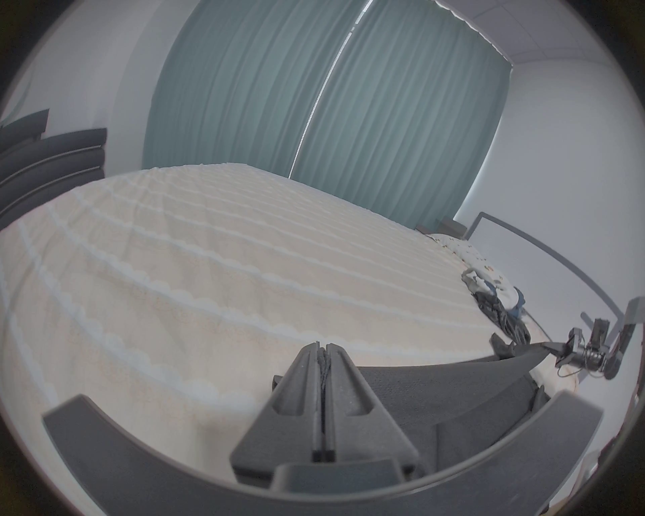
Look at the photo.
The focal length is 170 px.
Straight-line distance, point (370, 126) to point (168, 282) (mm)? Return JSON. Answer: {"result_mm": 1625}
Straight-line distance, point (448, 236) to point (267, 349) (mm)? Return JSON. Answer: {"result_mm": 1513}
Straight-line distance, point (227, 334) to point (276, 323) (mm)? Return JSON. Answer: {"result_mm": 51}
